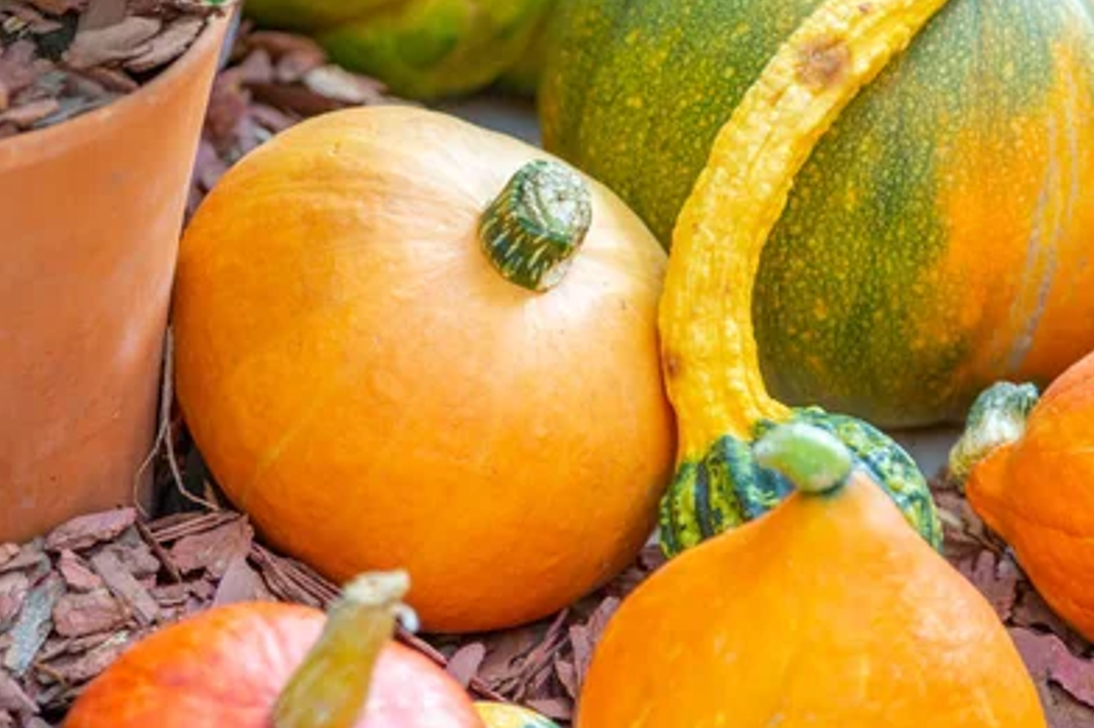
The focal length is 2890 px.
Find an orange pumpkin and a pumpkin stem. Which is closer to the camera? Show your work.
Orange pumpkin: pixel (428, 364), depth ≈ 114.3 cm
Pumpkin stem: pixel (341, 665), depth ≈ 92.2 cm
Comparison: 92.2 < 114.3
Closer to the camera: pumpkin stem
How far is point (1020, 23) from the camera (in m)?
1.242
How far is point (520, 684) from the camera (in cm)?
118.2
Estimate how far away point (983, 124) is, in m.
1.235
